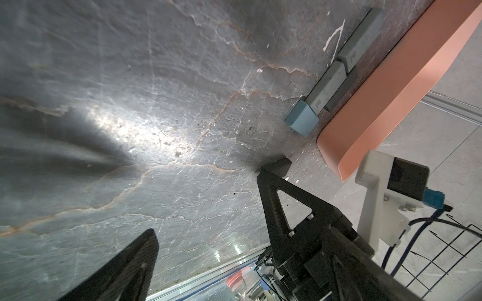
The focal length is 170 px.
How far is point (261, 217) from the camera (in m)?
0.299
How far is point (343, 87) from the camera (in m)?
0.177
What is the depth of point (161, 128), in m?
0.095
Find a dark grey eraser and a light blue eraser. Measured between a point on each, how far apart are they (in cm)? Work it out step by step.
Dark grey eraser: at (367, 31), depth: about 14.5 cm
Light blue eraser: at (302, 119), depth: about 16.4 cm
Difference in the image plane: about 8.4 cm
Depth difference = 16.4 - 14.5 = 1.9 cm
Straight-line distance = sqrt(difference in the image plane^2 + depth difference^2) = sqrt(8.4^2 + 1.9^2) = 8.6 cm
